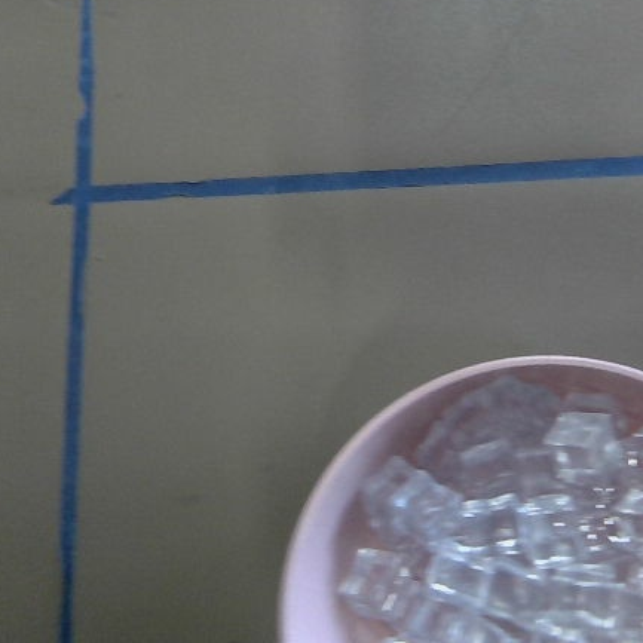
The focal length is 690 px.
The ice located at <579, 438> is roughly 0.024 m across.
